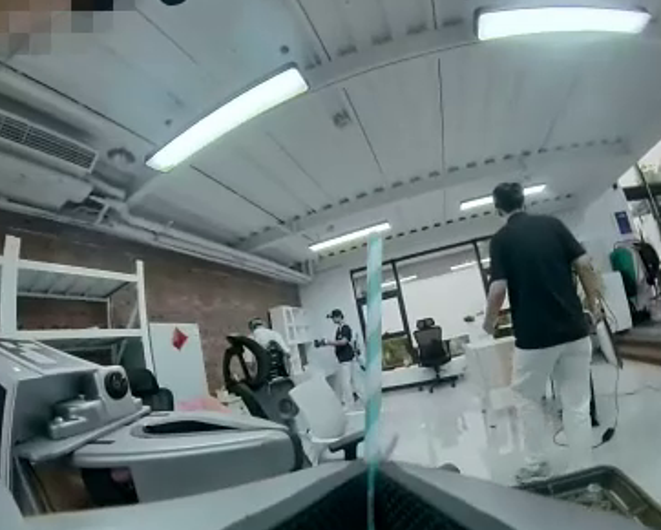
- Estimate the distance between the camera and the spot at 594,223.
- About 10.9 ft from the camera.
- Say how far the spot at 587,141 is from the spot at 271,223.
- ~13.4 ft
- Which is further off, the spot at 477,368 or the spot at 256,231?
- My answer is the spot at 256,231.
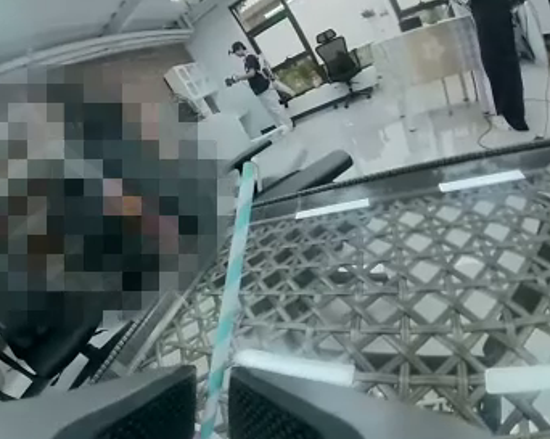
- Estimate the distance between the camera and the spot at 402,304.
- About 0.7 ft from the camera.
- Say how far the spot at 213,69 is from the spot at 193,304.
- ~15.4 ft
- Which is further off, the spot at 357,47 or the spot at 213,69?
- My answer is the spot at 213,69.
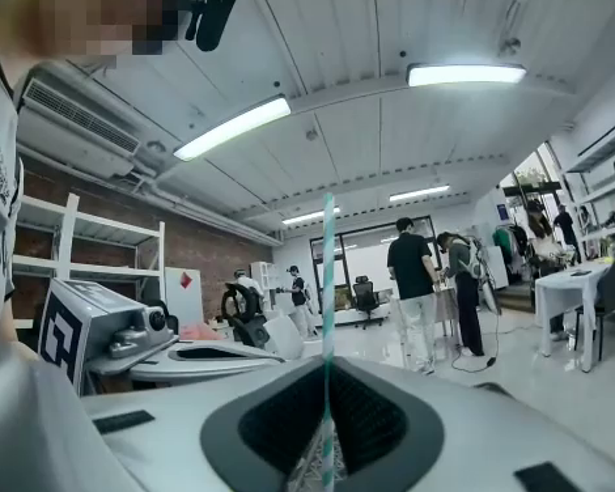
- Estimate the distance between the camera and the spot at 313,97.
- About 5.0 ft from the camera.
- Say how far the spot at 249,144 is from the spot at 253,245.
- ~8.6 ft
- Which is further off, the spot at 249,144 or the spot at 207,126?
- My answer is the spot at 249,144.
